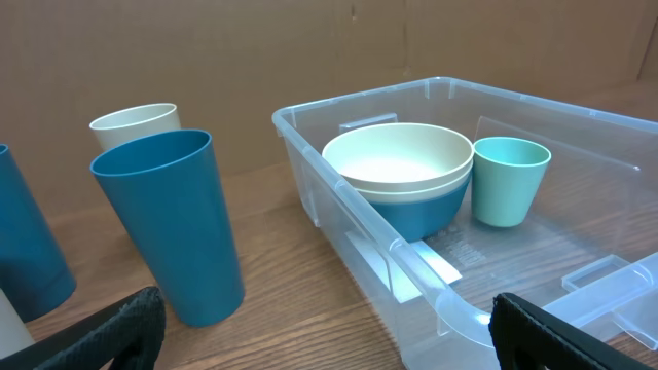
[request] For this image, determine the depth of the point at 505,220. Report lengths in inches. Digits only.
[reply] 14.4
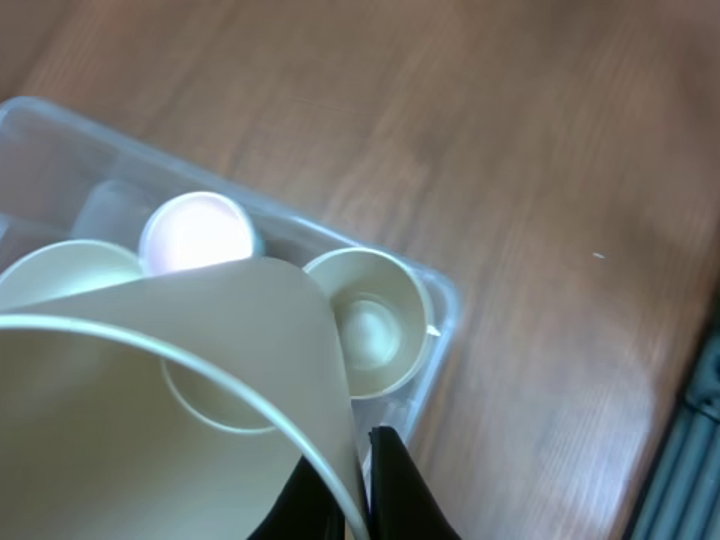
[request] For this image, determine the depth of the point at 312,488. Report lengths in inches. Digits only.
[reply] 2.7
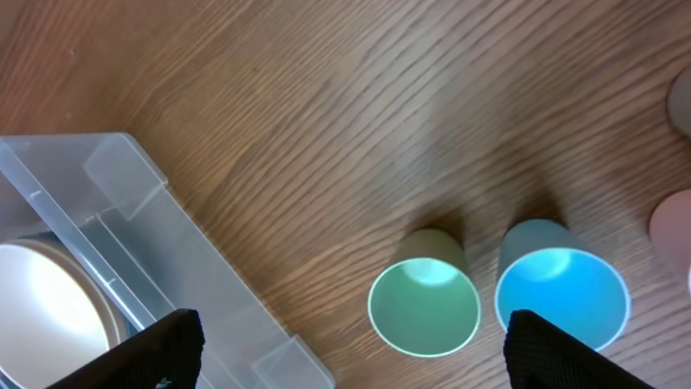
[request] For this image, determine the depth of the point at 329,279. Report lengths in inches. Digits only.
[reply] 15.1
